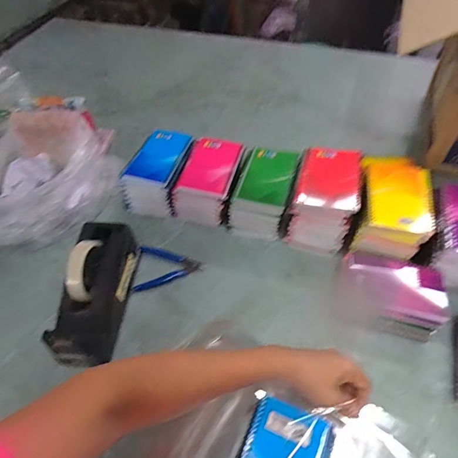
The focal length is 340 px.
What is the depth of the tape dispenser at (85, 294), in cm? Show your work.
Edge pixels: (115, 222), (71, 365)
Actual size ≈ 22.8 cm
Size in pixels = √((115 − 71)² + (365 − 222)²) = 150 px
Depth = focal length × actual size / size in pixels = 340 × 22.8 / 150 = 51.7 cm
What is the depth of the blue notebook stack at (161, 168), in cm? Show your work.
Edge pixels: (165, 130), (140, 215)
Actual size ≈ 17.1 cm
Size in pixels = √((165 − 140)² + (215 − 130)²) = 89 px
Depth = focal length × actual size / size in pixels = 340 × 17.1 / 89 = 65.3 cm
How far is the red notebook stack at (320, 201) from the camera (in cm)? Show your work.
Edge pixels: (342, 149), (308, 249)
Actual size ≈ 18.4 cm
Size in pixels = √((342 − 308)² + (249 − 149)²) = 106 px
Depth = focal length × actual size / size in pixels = 340 × 18.4 / 106 = 59.0 cm
